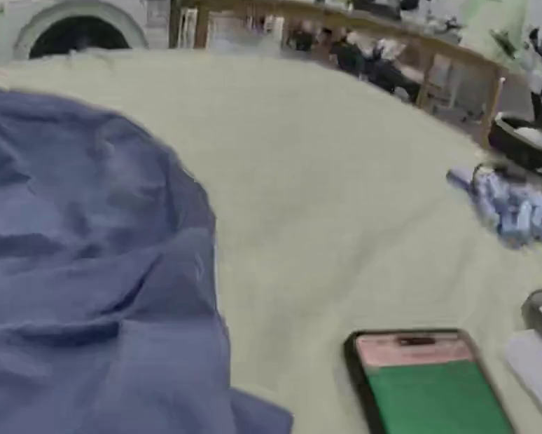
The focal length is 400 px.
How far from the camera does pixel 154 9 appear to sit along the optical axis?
1.18 meters

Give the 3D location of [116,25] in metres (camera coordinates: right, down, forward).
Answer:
(-0.450, -0.645, 1.157)

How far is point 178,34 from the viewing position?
130.7cm

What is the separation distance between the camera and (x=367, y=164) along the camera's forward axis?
1.330 feet

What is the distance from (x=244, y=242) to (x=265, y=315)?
59mm

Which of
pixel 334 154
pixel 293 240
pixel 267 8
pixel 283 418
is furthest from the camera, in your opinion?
pixel 267 8

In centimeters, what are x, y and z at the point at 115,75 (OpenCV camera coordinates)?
(-22.9, -23.4, 58.2)

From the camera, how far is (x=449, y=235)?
1.035ft

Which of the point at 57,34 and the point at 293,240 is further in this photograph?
the point at 57,34

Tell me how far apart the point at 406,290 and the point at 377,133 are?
0.33 meters

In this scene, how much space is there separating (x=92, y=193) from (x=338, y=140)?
303 millimetres

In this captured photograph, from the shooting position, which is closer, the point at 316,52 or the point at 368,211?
the point at 368,211

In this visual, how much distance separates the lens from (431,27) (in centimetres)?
380.2

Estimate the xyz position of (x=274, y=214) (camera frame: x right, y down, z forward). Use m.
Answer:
(0.002, -0.002, 0.274)

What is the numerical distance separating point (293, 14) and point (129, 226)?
135.0 centimetres

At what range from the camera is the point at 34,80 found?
532 millimetres

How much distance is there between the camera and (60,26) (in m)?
1.09

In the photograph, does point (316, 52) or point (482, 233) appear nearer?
point (482, 233)

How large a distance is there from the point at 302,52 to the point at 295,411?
6490 mm

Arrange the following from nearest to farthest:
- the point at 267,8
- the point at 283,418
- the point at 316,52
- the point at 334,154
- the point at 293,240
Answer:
the point at 283,418 → the point at 293,240 → the point at 334,154 → the point at 267,8 → the point at 316,52

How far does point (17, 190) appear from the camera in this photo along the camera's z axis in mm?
216

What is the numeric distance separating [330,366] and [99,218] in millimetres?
140

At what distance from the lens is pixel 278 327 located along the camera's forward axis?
183mm
